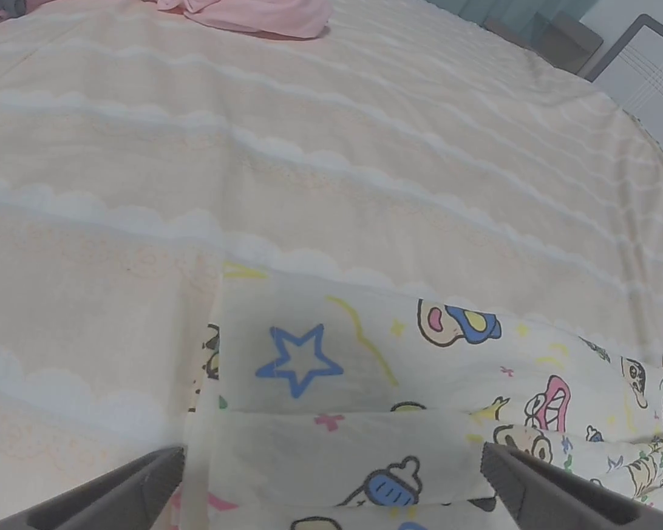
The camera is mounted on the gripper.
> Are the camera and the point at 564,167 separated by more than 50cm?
No
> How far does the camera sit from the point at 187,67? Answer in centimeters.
20.2
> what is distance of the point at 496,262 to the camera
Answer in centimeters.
19.3
